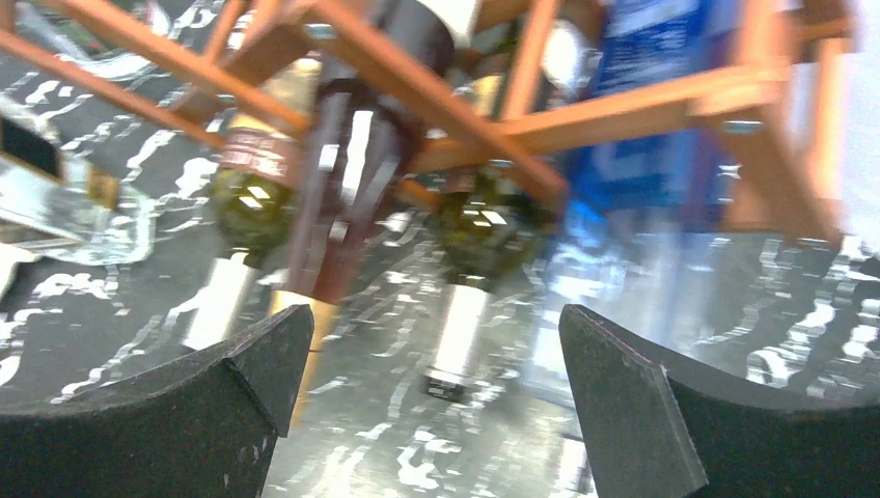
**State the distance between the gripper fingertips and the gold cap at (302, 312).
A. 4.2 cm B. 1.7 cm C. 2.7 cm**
A.

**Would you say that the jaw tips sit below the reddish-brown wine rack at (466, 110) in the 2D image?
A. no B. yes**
B.

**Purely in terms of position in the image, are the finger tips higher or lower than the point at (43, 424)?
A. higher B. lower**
A.

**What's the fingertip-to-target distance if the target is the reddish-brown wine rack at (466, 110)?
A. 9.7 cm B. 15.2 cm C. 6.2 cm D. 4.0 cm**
A.

